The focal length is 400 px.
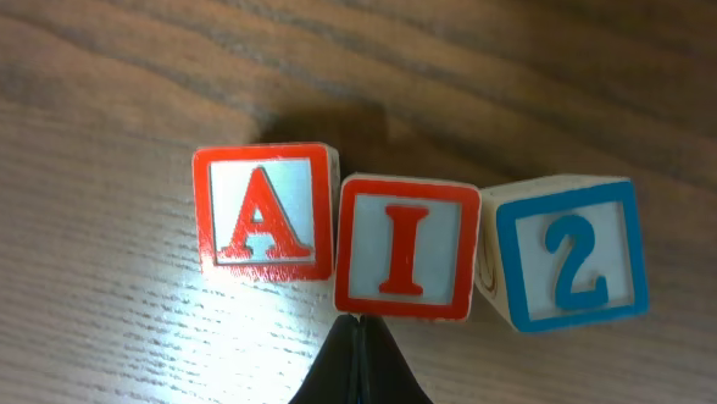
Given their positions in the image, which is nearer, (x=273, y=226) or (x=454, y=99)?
(x=273, y=226)

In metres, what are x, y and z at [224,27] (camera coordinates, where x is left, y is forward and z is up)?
(0.038, 0.112, 0.050)

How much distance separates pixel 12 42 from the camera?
11.3cm

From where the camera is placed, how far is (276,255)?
3.38 inches

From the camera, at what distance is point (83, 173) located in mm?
116

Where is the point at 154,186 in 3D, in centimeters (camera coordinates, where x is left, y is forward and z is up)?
(6.1, 11.6, 0.5)

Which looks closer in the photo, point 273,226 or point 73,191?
point 273,226

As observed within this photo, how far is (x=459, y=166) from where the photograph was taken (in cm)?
11.3

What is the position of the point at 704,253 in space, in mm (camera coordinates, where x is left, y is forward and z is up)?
(-99, 114, -15)

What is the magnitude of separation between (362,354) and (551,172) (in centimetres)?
7.7

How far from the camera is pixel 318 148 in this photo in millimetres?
84

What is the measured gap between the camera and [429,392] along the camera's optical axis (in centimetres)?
11.9

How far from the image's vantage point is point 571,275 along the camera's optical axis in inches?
3.32

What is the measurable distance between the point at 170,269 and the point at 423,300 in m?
0.078

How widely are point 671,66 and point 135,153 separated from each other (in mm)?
154

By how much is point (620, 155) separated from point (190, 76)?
125 millimetres

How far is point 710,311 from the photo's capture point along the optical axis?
0.377 feet

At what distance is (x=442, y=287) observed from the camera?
3.36 inches

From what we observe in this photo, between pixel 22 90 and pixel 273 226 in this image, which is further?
pixel 22 90

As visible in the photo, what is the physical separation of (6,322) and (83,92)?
7.6 centimetres

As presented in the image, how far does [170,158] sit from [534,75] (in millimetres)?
107
